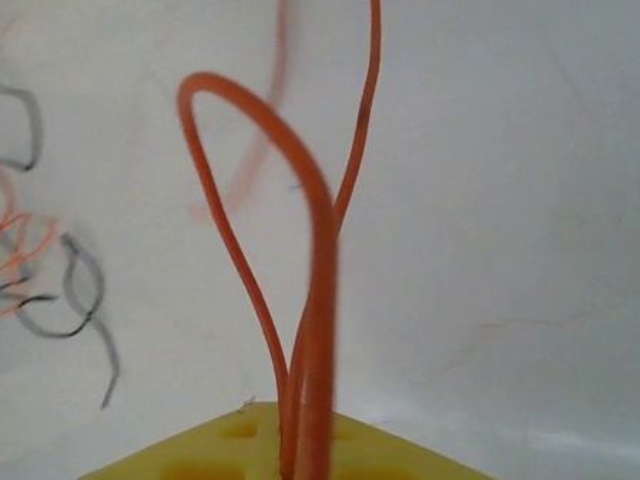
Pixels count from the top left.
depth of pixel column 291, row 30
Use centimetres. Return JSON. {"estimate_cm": 18.3}
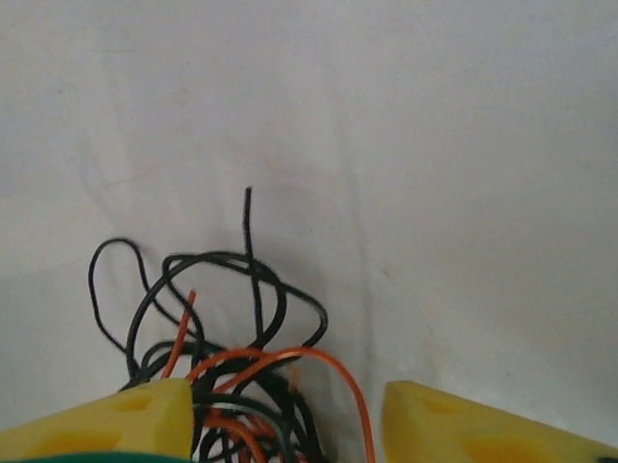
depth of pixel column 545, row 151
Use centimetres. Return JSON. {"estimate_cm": 10.1}
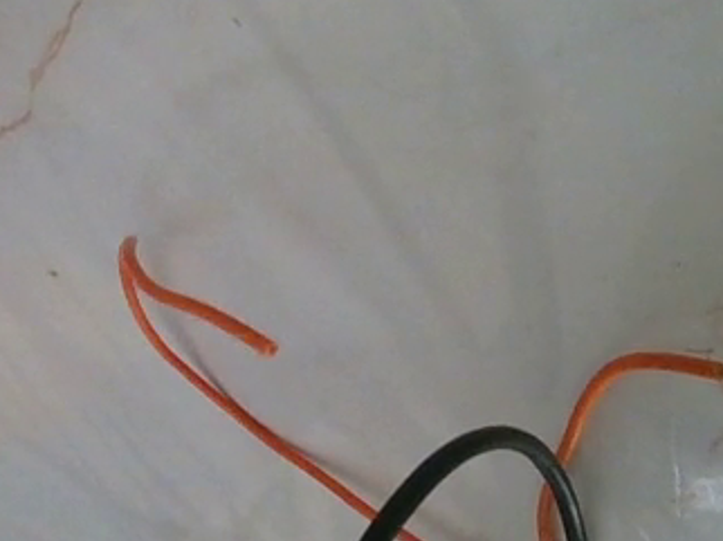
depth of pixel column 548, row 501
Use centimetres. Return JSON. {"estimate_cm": 11.9}
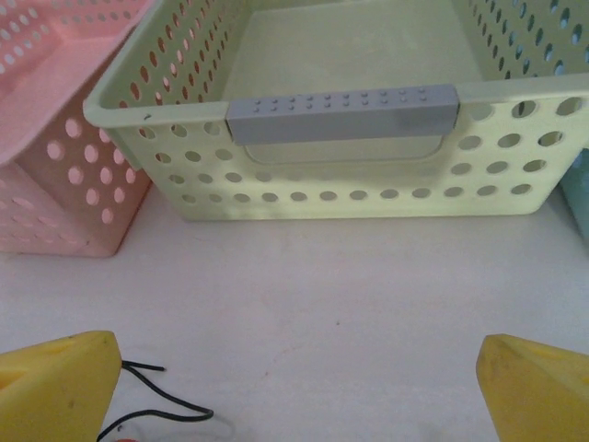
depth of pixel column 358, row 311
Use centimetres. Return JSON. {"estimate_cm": 16.4}
